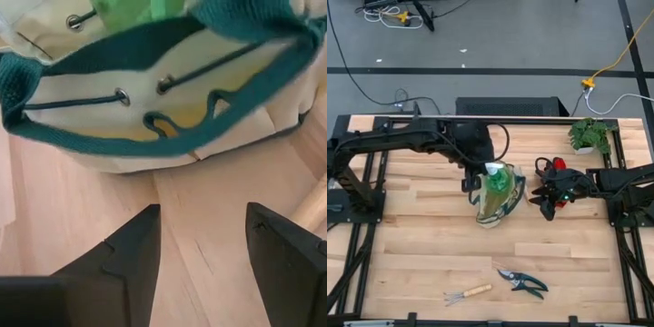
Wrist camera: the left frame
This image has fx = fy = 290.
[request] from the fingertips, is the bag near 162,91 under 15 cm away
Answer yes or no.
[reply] yes
